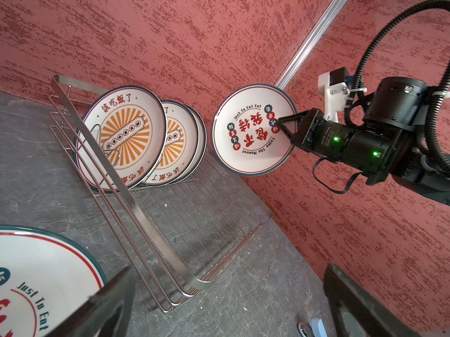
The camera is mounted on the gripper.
Q1. so is the dish rack seen at (182,226) more than 200 mm from the fingertips in a straight line or what? Reply YES or NO.
A1. YES

Q2. Gripper fingertips to the white lettered plate seen at (182,130), straight line: more than 600 mm? Reply YES or NO.
A2. NO

